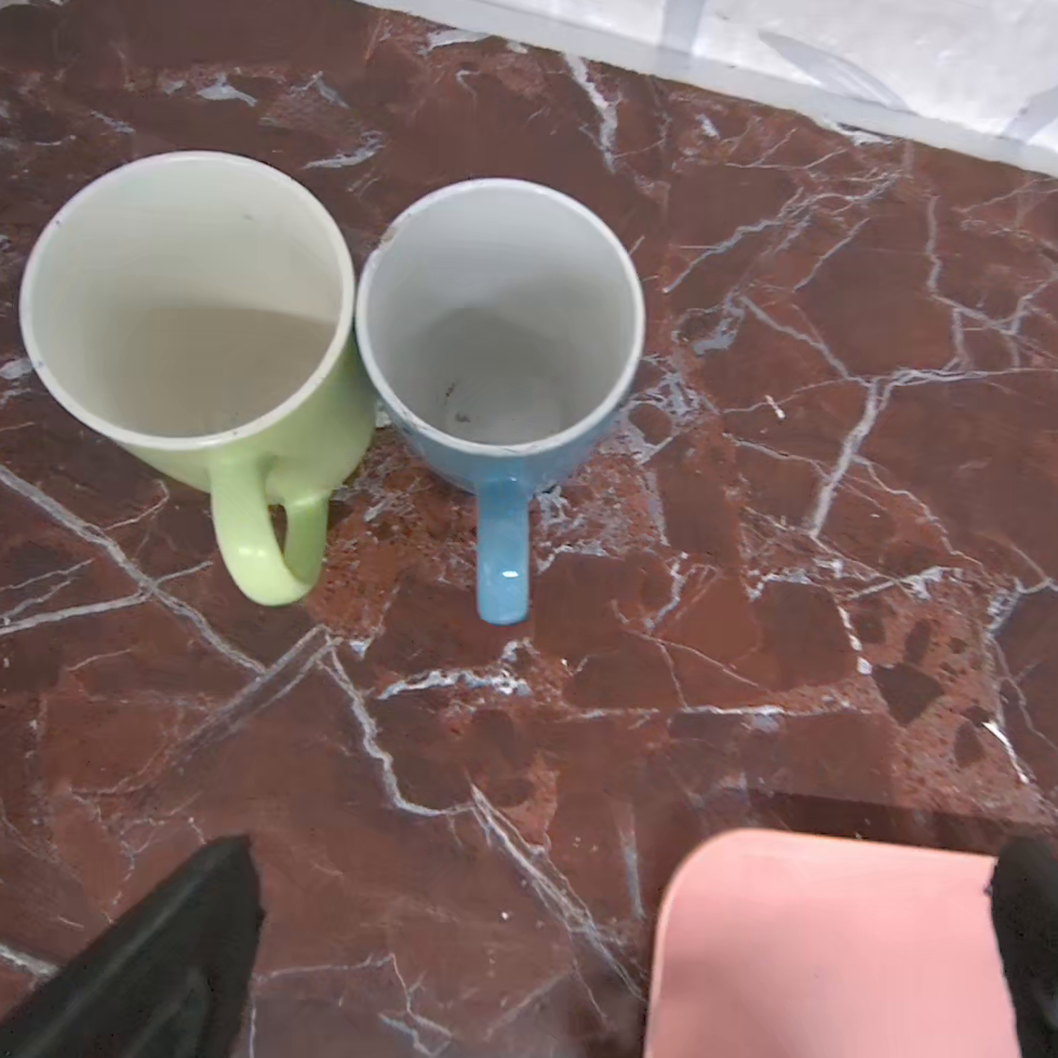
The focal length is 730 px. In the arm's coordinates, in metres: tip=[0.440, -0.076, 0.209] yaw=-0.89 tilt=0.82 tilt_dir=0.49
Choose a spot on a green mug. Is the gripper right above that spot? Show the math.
Green mug: at (189, 319)
Spot straight below the gripper: (532, 788)
Offset right in the picture ≈ -0.125 m
Offset up in the picture ≈ 0.143 m
Picture right, in the arm's axes = (cos(yaw), sin(yaw)) = (cos(-0.89), sin(-0.89)) = (0.629, -0.777)
Picture up, in the arm's axes = (-sin(yaw), cos(yaw)) = (0.777, 0.629)
Move = offset right * picture right + offset up * picture up = -0.125 * (0.629, -0.777) + 0.143 * (0.777, 0.629) = (0.032, 0.187) m
New position = tip + move = (0.440, -0.076) + (0.032, 0.187) = (0.472, 0.111) m
Length of the move = sqrt(0.032^2 + 0.187^2) = 0.190 m
Lined up (within 0.02 m)? 0.190 >= 0.02, so no
